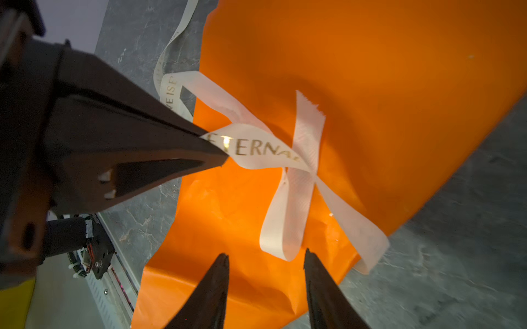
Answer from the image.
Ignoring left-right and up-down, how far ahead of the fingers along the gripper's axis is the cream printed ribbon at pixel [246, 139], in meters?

0.038 meters.

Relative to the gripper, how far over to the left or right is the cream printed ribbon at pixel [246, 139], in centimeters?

Left: 1.0 centimeters.

